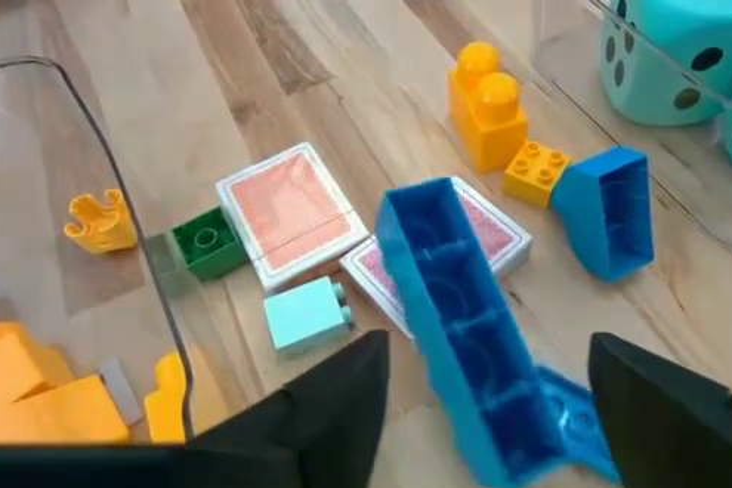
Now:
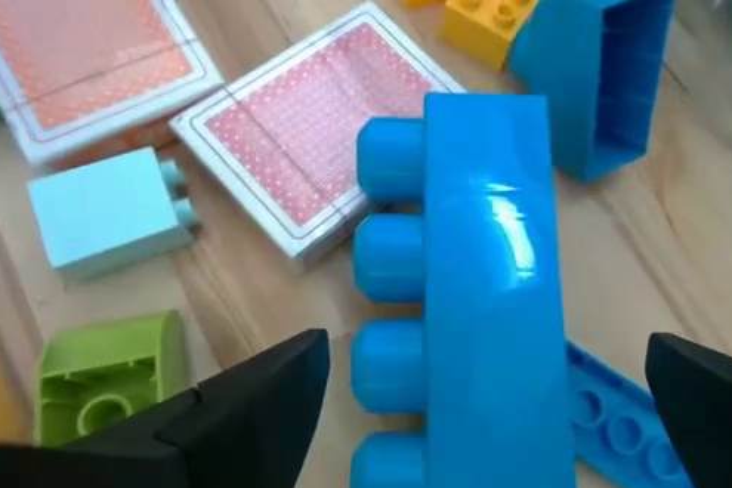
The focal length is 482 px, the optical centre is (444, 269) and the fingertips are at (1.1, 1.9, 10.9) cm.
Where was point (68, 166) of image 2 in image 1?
[285, 289]
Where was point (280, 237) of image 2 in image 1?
[404, 328]
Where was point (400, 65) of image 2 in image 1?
[476, 214]
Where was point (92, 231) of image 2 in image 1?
[295, 327]
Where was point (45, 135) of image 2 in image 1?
[272, 272]
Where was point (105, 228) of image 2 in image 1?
[302, 325]
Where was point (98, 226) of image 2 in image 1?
[298, 324]
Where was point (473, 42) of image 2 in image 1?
[526, 193]
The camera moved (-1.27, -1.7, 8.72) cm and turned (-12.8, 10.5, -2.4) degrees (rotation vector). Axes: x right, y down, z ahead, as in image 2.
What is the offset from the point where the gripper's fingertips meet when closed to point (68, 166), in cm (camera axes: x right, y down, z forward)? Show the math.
Same point in image 1: (285, 289)
Lens distortion: small
Without the rotation = (285, 289) rotated by (12.8, -10.5, 2.4) degrees = (177, 168)
Shift in x = 177 − 68 = 109 px
Pixels from centre = 177 − 444 = -267 px
Depth = (focal length × move right − pixels from centre × move ahead) / shift = (482 × (-1.27) − (-267) × 8.72) / 109 = (-612.14 − (-2328.24)) / 109 = 1716.1 / 109 = 15.7 cm
Right of the camera ≈ -12.4 cm
Down from the camera ≈ -3.4 cm
From the fingertips = (right, down, depth) − fingertips = (-12.4, -3.4, 15.7) − (1.1, 1.9, 10.9) = (-13.5, -5.3, 4.8) cm
Would the fingertips close on that exact spot? no
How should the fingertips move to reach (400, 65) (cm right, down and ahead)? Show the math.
Same point in image 1: (476, 214)
Lens distortion: small
Without the rotation = (476, 214) rotated by (12.8, -10.5, 2.4) degrees = (391, 99)
Shift in y = 99 − 65 = 34 px
Pixels from centre = 99 − 269 = -170 px
Depth = (focal length × move down − pixels from centre × move ahead) / shift = (482 × (-1.7) − (-170) × 8.72) / 34 = (-819.4 − (-1482.4)) / 34 = 663 / 34 = 19.5 cm
Right of the camera = (x − centre x) × depth / focal length = (400 − 444) × 19.5 / 482 = -1.8 cm
Down from the camera = (y − centre y) × depth / focal length = (65 − 269) × 19.5 / 482 = -8.3 cm
From the fingertips = (right, down, depth) − fingertips = (-1.8, -8.3, 19.5) − (1.1, 1.9, 10.9) = (-2.9, -10.2, 8.6) cm
Would the fingertips close on that exact spot? no
